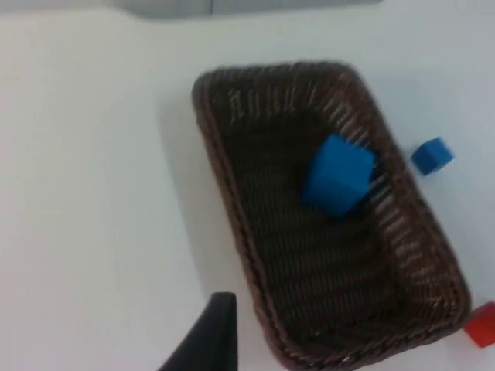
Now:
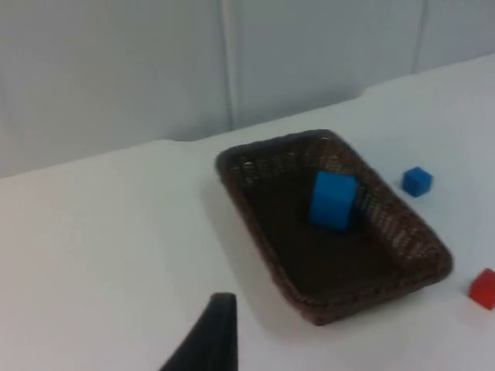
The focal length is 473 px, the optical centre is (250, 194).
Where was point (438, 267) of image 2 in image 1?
[456, 318]
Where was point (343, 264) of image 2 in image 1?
[333, 267]
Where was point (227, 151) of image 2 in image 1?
[213, 75]
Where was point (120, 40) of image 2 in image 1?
out of view
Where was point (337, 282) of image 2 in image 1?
[324, 294]
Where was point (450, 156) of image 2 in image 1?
[470, 121]
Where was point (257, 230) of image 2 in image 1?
[242, 223]
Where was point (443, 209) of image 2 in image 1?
[453, 198]
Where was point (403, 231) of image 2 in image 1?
[416, 243]
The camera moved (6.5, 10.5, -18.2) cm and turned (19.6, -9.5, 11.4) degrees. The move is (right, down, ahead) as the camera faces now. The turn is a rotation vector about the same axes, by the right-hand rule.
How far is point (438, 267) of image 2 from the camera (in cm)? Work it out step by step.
Match in image 1: (456, 318)
Lens distortion: small
Without the rotation = (456, 318) rotated by (-19.6, 9.5, -11.4) degrees = (648, 473)
Disparity in x = 648 - 438 = 210 px
Pixels from centre = 648 - 250 = 398 px
Depth = (focal length * move right - pixels from centre * move ahead) / disparity = (473 * 6.5 - 398 * (-18.2)) / 210 = (3074.5 - (-7243.6)) / 210 = 10318.1 / 210 = 49.1 cm
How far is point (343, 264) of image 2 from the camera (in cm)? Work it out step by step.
Match in image 1: (333, 267)
Lens distortion: small
Without the rotation = (333, 267) rotated by (-19.6, 9.5, -11.4) degrees = (466, 426)
Disparity in y = 426 - 264 = 162 px
Pixels from centre = 426 - 194 = 232 px
Depth = (focal length * move down - pixels from centre * move ahead) / disparity = (473 * 10.5 - 232 * (-18.2)) / 162 = (4966.5 - (-4222.4)) / 162 = 9188.9 / 162 = 56.7 cm
